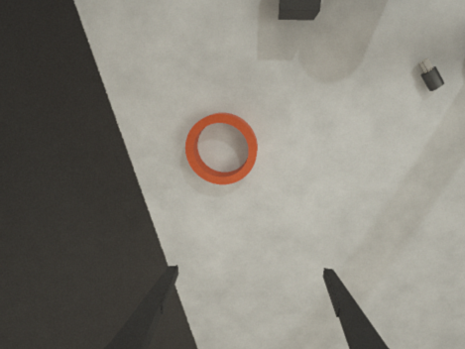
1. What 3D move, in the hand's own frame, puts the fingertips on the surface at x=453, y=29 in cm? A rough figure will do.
25 centimeters to the right, 15 centimeters up, 26 centimeters forward.
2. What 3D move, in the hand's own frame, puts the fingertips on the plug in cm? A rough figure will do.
22 centimeters to the right, 10 centimeters up, 24 centimeters forward.
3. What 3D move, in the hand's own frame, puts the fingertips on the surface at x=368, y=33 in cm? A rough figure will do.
15 centimeters to the right, 15 centimeters up, 26 centimeters forward.
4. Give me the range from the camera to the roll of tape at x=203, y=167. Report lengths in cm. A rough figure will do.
39 centimeters.
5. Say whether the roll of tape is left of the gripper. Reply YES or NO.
YES.
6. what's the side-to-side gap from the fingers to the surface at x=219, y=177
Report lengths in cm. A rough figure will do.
5 centimeters to the left.
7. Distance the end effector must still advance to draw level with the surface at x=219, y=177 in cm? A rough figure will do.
24 centimeters.
